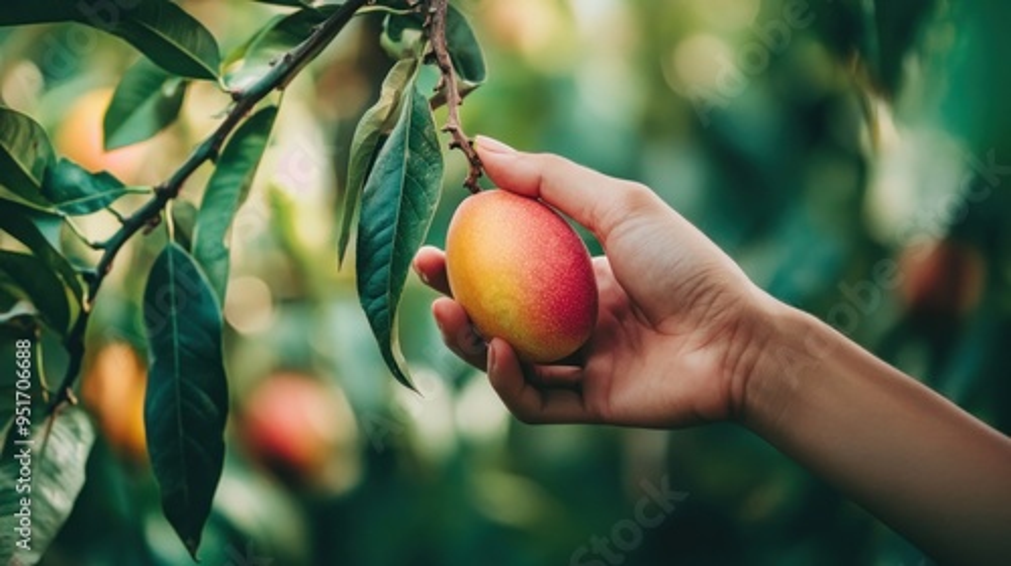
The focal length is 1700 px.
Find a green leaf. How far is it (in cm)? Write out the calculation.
Pixel: (397, 219)
Edge pixels: (393, 372), (417, 93)
Apparent span = √((417 − 393)² + (372 − 93)²) = 280 px
Actual span ≈ 12.1 cm
Distance = focal length × actual span / apparent span = 1700 × 12.1 / 280 = 73.5 cm
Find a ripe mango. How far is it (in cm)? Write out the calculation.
Pixel: (522, 275)
Edge pixels: (468, 199), (575, 350)
Apparent span = √((575 − 468)² + (350 − 199)²) = 185 px
Actual span ≈ 8.6 cm
Distance = focal length × actual span / apparent span = 1700 × 8.6 / 185 = 79.0 cm
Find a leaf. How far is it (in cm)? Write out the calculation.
Pixel: (185, 389)
Edge pixels: (172, 243), (193, 554)
Apparent span = √((193 − 172)² + (554 − 243)²) = 312 px
Actual span ≈ 14.9 cm
Distance = focal length × actual span / apparent span = 1700 × 14.9 / 312 = 81.2 cm
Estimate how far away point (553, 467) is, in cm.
113.0
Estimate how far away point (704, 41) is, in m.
1.098
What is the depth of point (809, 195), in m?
1.055
